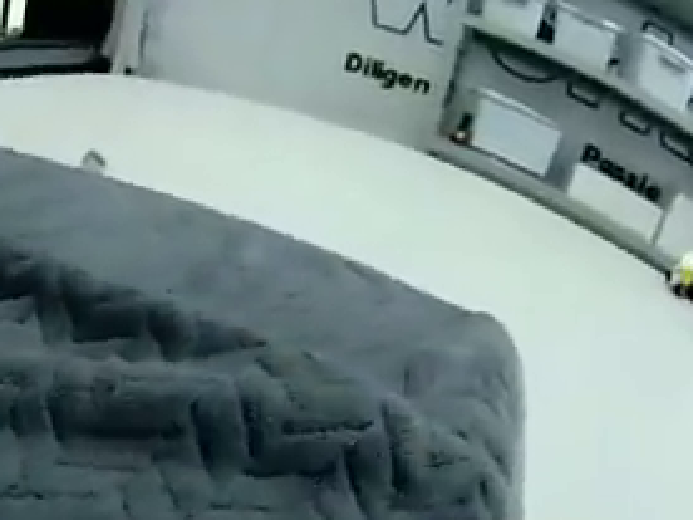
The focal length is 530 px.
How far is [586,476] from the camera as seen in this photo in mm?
230

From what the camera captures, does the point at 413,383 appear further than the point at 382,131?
No

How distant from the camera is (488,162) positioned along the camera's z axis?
221.8cm

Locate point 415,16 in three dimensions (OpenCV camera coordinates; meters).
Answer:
(0.425, -1.283, 2.590)

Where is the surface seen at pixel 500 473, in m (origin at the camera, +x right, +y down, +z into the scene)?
(0.065, 0.080, 0.195)

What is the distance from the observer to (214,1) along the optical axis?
2.659 meters

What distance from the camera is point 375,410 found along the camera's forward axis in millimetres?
179

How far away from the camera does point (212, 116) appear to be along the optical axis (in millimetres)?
798

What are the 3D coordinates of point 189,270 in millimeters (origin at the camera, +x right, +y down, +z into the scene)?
(-81, 4, 271)

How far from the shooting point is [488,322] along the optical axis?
32.8 cm

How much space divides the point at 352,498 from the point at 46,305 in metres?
0.144

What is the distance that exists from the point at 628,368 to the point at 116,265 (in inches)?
15.11

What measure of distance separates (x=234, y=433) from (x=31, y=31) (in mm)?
4454

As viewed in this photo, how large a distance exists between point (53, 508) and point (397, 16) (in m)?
2.870

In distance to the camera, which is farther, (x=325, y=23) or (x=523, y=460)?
(x=325, y=23)

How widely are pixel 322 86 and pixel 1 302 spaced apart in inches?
109.36

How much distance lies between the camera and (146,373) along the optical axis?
6.67 inches

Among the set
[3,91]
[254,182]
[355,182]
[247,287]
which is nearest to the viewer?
[247,287]

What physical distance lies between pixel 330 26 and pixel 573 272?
8.020 ft

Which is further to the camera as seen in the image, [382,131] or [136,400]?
[382,131]

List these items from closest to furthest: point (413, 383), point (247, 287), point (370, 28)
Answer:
point (413, 383) → point (247, 287) → point (370, 28)

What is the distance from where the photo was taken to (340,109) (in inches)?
111.16

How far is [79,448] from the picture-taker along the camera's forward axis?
0.454 ft
